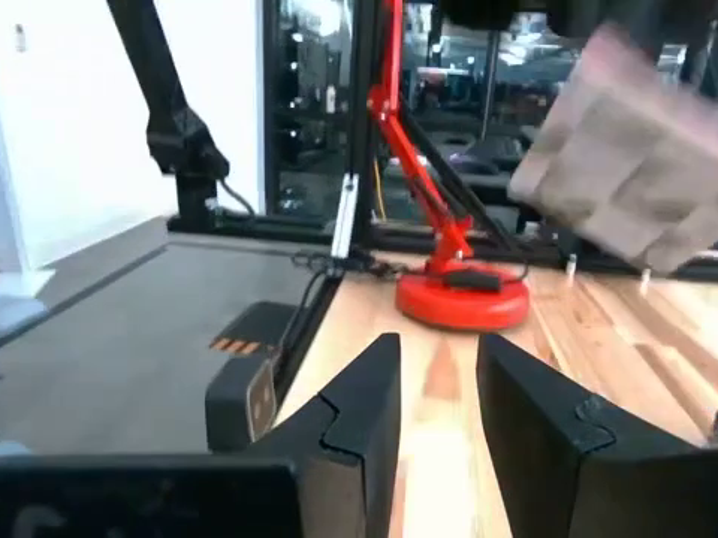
Depth check: is the spot at pixel <304, 136> in front of the spot at pixel <68, 54> from the camera's point of view? (yes/no)
No
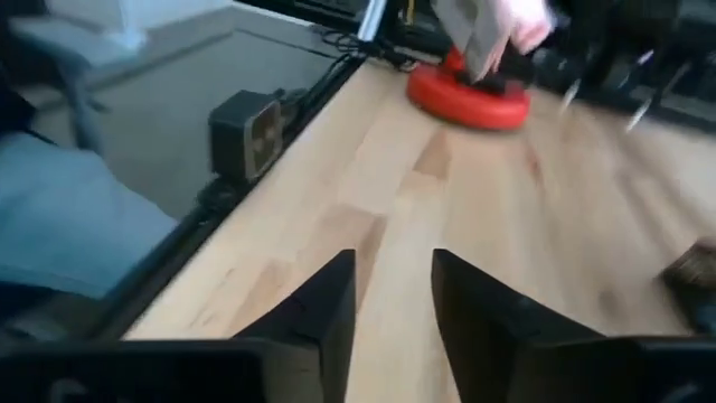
Depth check: is the spot at pixel <410, 337> in front of the spot at pixel <401, 159> from the camera's point of view? (yes/no)
Yes
